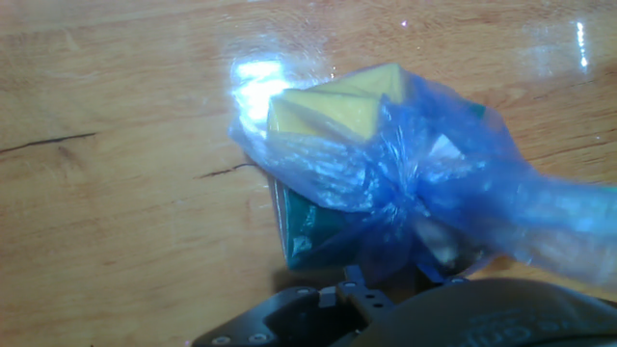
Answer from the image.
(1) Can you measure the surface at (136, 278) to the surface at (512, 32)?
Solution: 0.451 m
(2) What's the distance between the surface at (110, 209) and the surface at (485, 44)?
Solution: 0.408 m
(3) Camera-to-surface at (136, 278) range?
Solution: 0.434 m
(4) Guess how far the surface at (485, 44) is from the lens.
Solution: 0.443 m
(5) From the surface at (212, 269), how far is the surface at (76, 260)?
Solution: 0.132 m
